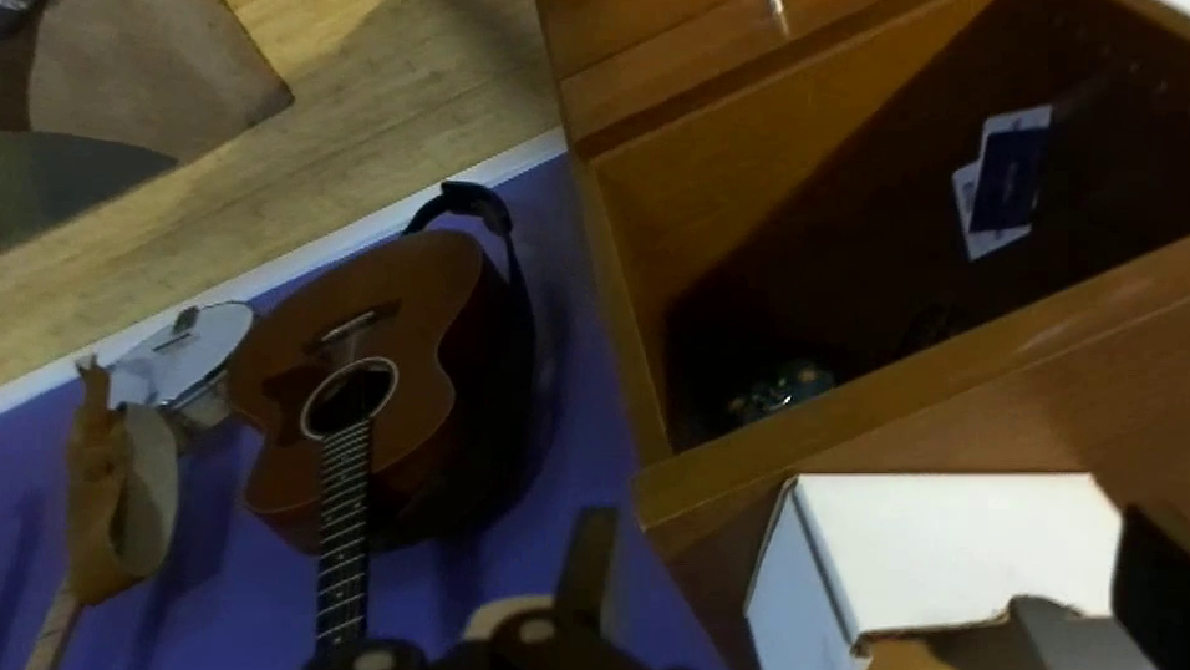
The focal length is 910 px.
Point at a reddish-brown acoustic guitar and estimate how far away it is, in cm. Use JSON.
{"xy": [382, 369], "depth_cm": 103.6}
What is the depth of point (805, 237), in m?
0.729
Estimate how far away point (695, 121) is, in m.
0.652
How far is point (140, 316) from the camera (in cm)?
173.7
